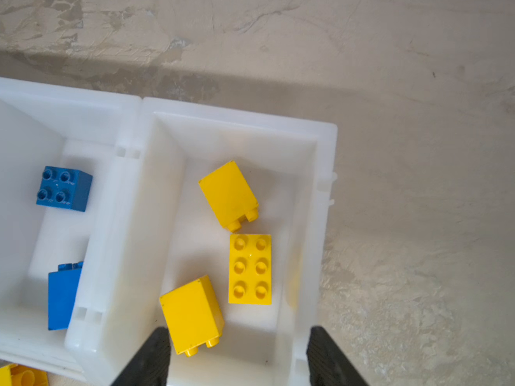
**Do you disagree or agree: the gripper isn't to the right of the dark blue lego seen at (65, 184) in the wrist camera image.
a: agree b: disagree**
b: disagree

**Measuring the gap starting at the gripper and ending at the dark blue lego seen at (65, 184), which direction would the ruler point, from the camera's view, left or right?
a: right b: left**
b: left

